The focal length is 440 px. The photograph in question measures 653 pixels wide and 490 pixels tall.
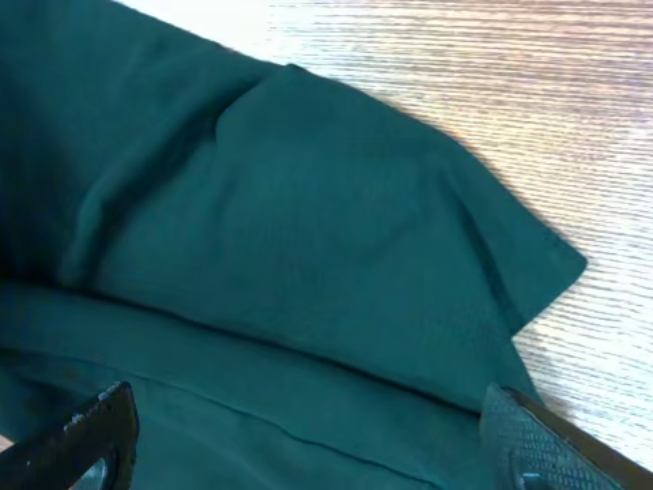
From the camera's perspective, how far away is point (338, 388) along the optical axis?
8.42 inches

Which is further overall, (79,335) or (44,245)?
(44,245)

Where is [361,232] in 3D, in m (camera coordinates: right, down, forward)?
(0.016, -0.006, 0.209)

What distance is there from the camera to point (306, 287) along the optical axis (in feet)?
0.721

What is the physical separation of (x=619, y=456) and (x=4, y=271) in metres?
0.341

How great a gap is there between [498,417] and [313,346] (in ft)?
0.456

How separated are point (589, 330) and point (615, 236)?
4.0 centimetres

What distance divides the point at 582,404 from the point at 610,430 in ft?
0.047

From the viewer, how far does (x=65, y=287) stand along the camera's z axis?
0.271 m

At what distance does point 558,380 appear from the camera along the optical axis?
0.191 metres

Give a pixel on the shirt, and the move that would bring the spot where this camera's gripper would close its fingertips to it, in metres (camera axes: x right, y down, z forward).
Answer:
(297, 233), offset (-0.013, -0.040, 0.124)

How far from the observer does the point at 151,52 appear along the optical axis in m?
0.240

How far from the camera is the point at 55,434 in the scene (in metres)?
0.067

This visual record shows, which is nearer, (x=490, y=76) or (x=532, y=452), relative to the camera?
(x=532, y=452)

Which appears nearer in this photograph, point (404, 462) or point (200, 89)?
point (404, 462)

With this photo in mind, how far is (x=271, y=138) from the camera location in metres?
0.219

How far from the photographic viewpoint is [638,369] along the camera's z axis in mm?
181

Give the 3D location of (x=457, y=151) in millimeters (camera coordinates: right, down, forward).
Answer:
(58, -41, 194)
